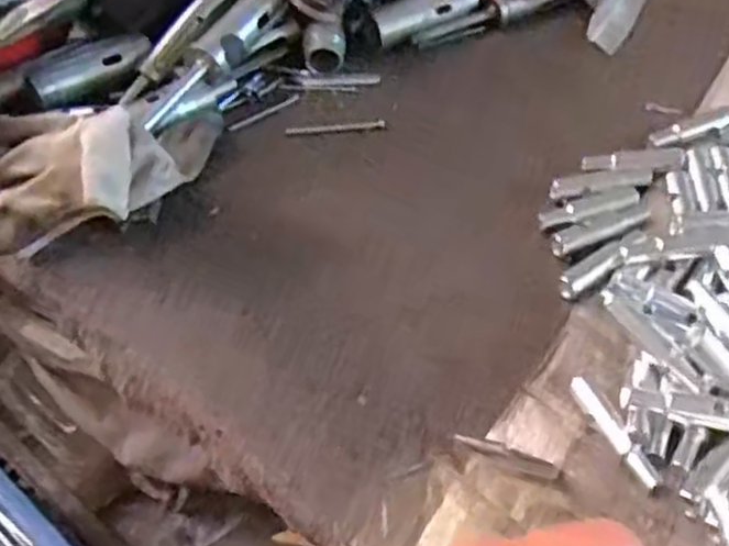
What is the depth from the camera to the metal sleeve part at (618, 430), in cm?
32.0
